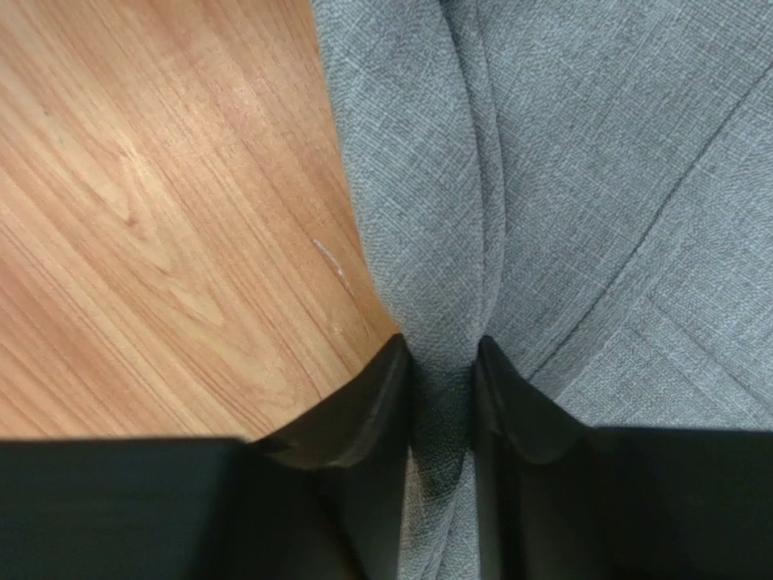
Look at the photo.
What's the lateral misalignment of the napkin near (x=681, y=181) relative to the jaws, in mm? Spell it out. right by sixty-seven millimetres
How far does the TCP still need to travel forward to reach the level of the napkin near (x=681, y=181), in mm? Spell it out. thirty-two millimetres
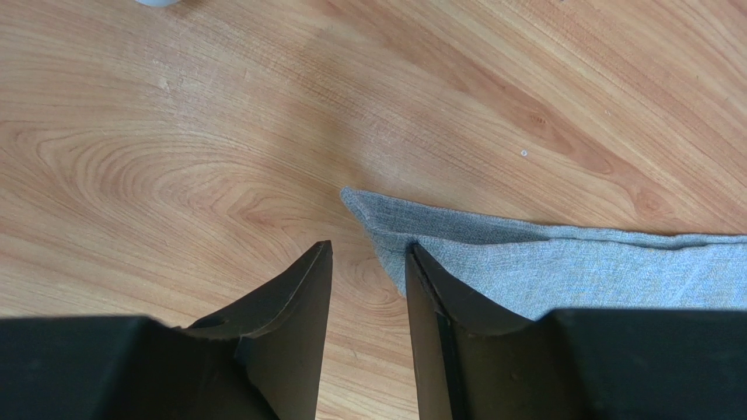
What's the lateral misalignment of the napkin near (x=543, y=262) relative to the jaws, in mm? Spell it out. right by ninety-two millimetres
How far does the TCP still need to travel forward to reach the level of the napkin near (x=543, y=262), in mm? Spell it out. twenty-one millimetres
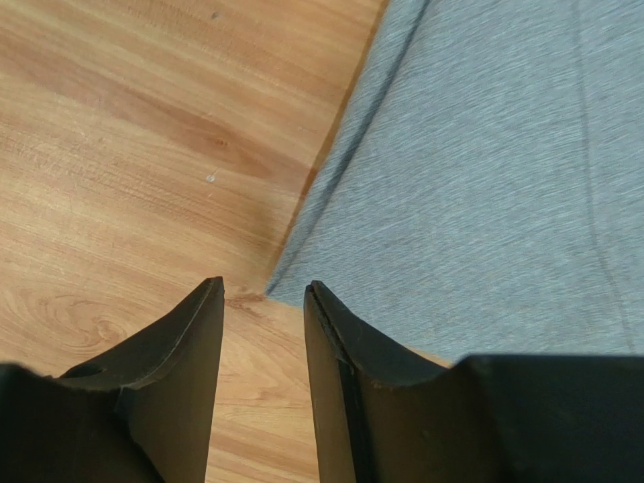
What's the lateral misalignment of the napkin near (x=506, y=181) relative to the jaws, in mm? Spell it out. right by one hundred sixteen millimetres
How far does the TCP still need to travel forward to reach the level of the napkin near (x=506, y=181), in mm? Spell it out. seventy millimetres
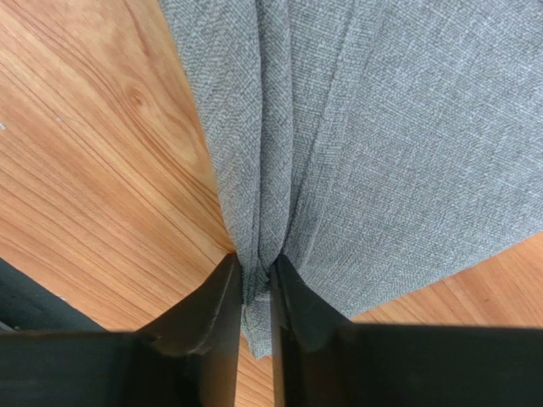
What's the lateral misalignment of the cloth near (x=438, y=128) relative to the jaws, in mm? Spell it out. right by sixty-five millimetres
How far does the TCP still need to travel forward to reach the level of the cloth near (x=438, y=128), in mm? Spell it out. thirty millimetres
